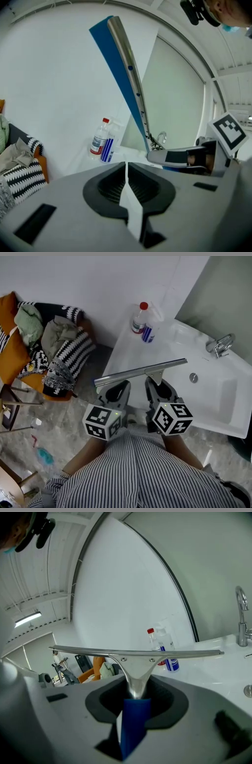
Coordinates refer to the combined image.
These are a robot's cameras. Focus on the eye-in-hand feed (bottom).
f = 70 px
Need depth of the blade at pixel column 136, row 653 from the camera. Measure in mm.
115
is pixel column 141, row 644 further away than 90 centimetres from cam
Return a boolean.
false
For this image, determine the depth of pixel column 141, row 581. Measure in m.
0.430
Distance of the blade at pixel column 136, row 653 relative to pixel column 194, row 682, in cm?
27.6
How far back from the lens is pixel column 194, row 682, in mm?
177
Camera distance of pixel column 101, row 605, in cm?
89.8
